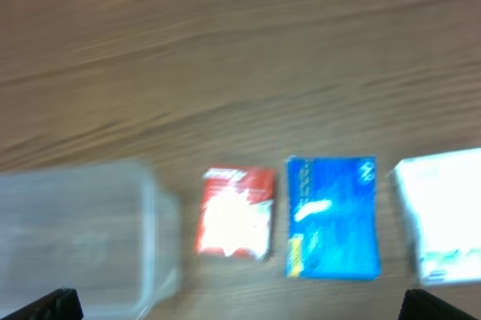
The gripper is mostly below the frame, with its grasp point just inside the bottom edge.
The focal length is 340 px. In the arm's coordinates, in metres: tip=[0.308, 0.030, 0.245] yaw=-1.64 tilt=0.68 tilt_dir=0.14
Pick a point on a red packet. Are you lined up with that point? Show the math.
Red packet: at (236, 201)
Where the gripper would land, going straight down: (279, 277)
Offset right in the image ≈ -0.038 m
Offset up in the image ≈ 0.075 m
Image right, in the arm's axes = (cos(yaw), sin(yaw)) = (cos(-1.64), sin(-1.64)) = (-0.069, -0.998)
Image up, in the arm's axes = (-sin(yaw), cos(yaw)) = (0.998, -0.069)
Move = offset right × image right + offset up × image up = -0.038 × (-0.069, -0.998) + 0.075 × (0.998, -0.069) = (0.077, 0.033) m
Goal = tip + move = (0.308, 0.030) + (0.077, 0.033) = (0.385, 0.063) m
Distance to move = √(0.077² + 0.033²) = 0.084 m
Lined up (within 0.02 m)? 0.084 ≥ 0.02, so no
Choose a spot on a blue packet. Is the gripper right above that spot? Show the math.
Blue packet: at (334, 252)
Where the gripper would land, going straight down: (279, 277)
Offset right in the image ≈ 0.051 m
Offset up in the image ≈ 0.024 m
Image right, in the arm's axes = (cos(yaw), sin(yaw)) = (cos(-1.64), sin(-1.64)) = (-0.069, -0.998)
Image up, in the arm's axes = (-sin(yaw), cos(yaw)) = (0.998, -0.069)
Move = offset right × image right + offset up × image up = 0.051 × (-0.069, -0.998) + 0.024 × (0.998, -0.069) = (0.020, -0.053) m
Goal = tip + move = (0.308, 0.030) + (0.020, -0.053) = (0.328, -0.023) m
Distance to move = √(0.020² + (-0.053)²) = 0.057 m
Lined up (within 0.02 m)? 0.057 ≥ 0.02, so no
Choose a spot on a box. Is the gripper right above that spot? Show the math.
Box: at (462, 237)
Where the gripper would land, going straight down: (279, 277)
Offset right in the image ≈ 0.157 m
Offset up in the image ≈ 0.035 m
Image right, in the arm's axes = (cos(yaw), sin(yaw)) = (cos(-1.64), sin(-1.64)) = (-0.069, -0.998)
Image up, in the arm's axes = (-sin(yaw), cos(yaw)) = (0.998, -0.069)
Move = offset right × image right + offset up × image up = 0.157 × (-0.069, -0.998) + 0.035 × (0.998, -0.069) = (0.024, -0.159) m
Goal = tip + move = (0.308, 0.030) + (0.024, -0.159) = (0.332, -0.129) m
Distance to move = √(0.024² + (-0.159)²) = 0.161 m
Lined up (within 0.02 m)? 0.161 ≥ 0.02, so no
